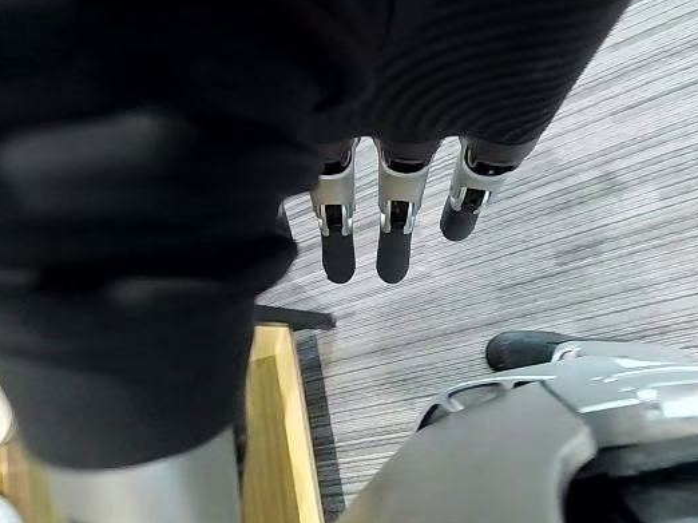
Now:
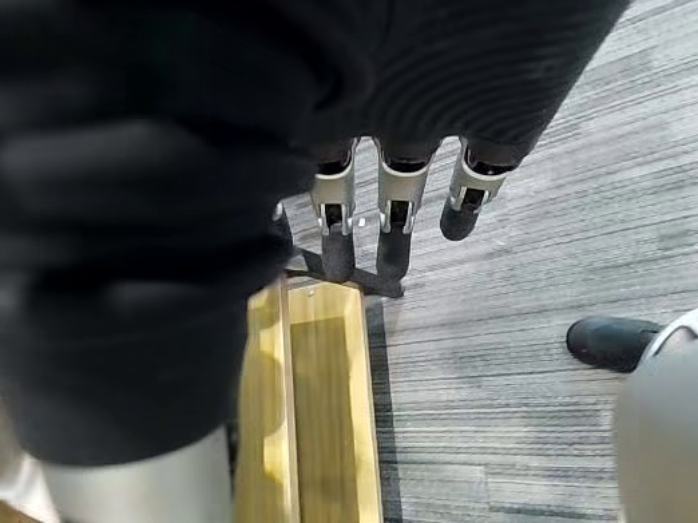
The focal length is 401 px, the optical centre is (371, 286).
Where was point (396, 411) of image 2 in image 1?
[338, 442]
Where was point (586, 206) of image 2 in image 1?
[491, 229]
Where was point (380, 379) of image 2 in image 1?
[319, 411]
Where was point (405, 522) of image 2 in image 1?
out of view
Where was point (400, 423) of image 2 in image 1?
[343, 454]
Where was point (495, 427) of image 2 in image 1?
hidden
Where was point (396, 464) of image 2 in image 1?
[342, 496]
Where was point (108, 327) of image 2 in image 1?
on the gripper
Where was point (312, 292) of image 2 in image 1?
hidden
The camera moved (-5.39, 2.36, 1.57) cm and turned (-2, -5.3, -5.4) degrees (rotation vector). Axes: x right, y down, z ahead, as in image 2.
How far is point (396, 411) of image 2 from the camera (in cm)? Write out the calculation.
Same point in image 1: (338, 442)
Lens distortion: small
With the camera's turn undone = (338, 442) rotated by (2, 5.3, 5.4) degrees = (362, 423)
Disparity in x = 362 - 396 = -34 px
Pixels from centre = 362 - 371 = -9 px
Depth = (focal length · move right - pixels from centre · move ahead) / disparity = (401 · (-5.39) - (-9) · 1.57) / (-34) = (-2161.39 - (-14.13)) / (-34) = -2147.26 / (-34) = 63.2 cm
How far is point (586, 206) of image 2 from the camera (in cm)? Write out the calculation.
Same point in image 1: (491, 229)
Lens distortion: small
With the camera's turn undone = (491, 229) rotated by (2, 5.3, 5.4) degrees = (539, 226)
Disparity in x = 539 - 586 = -47 px
Pixels from centre = 539 - 371 = 168 px
Depth = (focal length · move right - pixels from centre · move ahead) / disparity = (401 · (-5.39) - 168 · 1.57) / (-47) = (-2161.39 - 263.76) / (-47) = -2425.15 / (-47) = 51.6 cm
